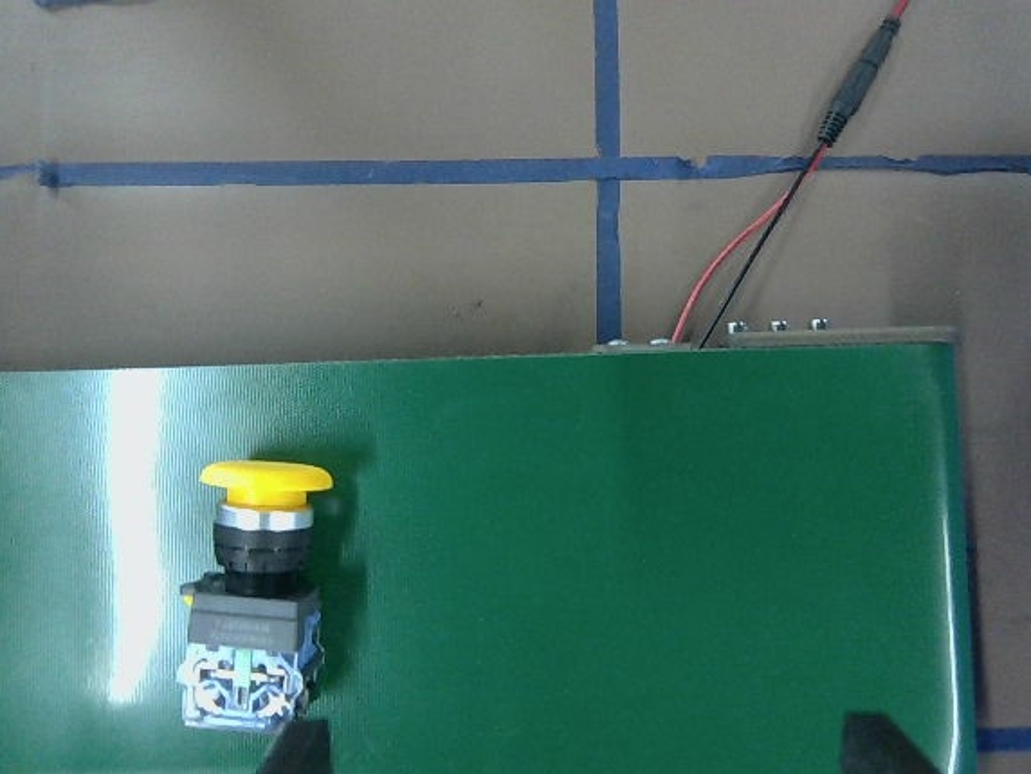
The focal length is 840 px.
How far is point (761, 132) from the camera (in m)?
0.356
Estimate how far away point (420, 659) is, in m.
0.280
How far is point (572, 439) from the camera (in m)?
0.282
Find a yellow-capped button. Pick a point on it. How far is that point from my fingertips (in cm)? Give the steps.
Where the fingertips would meet: at (580, 735), depth ≈ 16.0 cm
Yellow-capped button: at (256, 482), depth ≈ 26.6 cm
Forward = object depth - fingertip depth = 26.6 - 16.0 = 10.6 cm
Right of the fingertips ≈ -9.5 cm
Down from the fingertips ≈ -4.2 cm
Straight-line distance = sqrt(forward^2 + right^2 + down^2) = sqrt(10.6^2 + (-9.5)^2 + (-4.2)^2) = 14.8 cm
